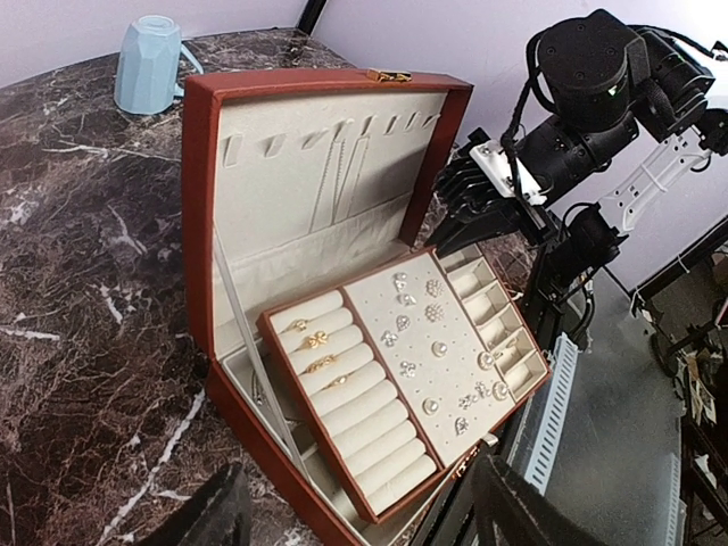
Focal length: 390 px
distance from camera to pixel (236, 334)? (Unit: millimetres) That's 250 millimetres.
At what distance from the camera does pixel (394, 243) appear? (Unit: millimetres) 379 millimetres or so.
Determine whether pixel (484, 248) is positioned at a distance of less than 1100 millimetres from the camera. yes
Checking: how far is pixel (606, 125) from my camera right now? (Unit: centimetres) Looks like 20.9 centimetres.
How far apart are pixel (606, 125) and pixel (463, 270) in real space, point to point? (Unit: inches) Roughly 6.8 inches in a straight line.
